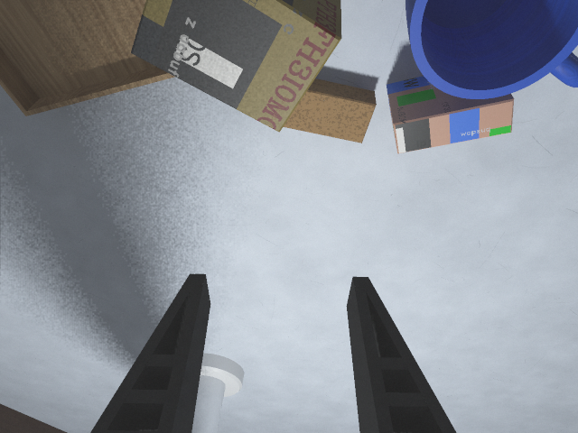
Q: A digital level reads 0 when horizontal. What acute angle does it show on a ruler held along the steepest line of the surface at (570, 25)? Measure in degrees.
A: 88 deg
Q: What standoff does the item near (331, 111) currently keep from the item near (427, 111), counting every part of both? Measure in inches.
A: 0.3 in
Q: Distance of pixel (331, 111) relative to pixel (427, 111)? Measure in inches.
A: 2.3 in
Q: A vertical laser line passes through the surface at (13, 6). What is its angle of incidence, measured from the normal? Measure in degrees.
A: 0 deg
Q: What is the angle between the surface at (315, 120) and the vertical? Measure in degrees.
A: 90 deg
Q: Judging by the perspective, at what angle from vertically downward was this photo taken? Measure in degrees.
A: 44 deg
